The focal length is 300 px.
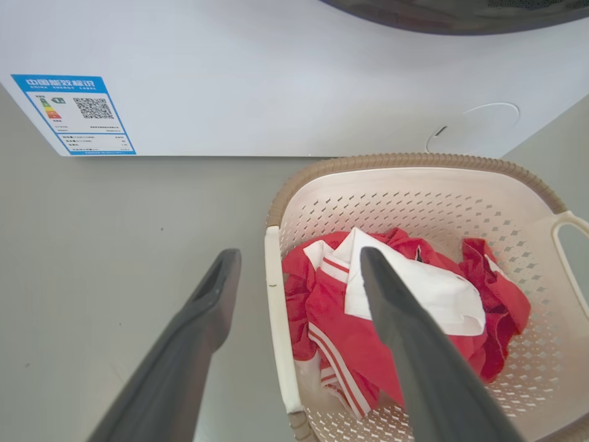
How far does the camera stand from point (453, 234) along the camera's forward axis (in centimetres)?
37.7

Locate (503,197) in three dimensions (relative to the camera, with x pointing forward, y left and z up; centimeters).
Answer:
(31.6, -22.5, 2.5)

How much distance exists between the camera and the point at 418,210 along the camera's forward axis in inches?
13.84

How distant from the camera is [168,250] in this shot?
0.351 m

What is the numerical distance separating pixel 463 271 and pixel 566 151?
42.5 centimetres

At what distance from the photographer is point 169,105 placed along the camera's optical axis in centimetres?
28.3

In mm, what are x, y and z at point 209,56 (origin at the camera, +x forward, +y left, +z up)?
(238, 68, 132)

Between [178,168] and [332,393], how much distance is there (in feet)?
1.027

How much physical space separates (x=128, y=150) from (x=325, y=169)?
8.99 inches

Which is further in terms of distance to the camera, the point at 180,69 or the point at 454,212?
the point at 454,212

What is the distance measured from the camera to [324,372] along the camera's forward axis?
301 millimetres

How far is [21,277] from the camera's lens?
316mm

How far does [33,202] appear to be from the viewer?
345mm

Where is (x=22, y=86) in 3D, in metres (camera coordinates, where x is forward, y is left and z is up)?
(0.244, 0.225, 0.111)

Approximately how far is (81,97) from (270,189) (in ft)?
0.714

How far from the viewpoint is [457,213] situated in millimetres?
354

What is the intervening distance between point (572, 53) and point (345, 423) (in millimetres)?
414

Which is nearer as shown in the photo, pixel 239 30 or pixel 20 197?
pixel 239 30

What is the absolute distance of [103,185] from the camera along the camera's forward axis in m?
0.366

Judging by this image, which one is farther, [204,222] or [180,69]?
[204,222]

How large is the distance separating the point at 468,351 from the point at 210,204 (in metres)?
0.314
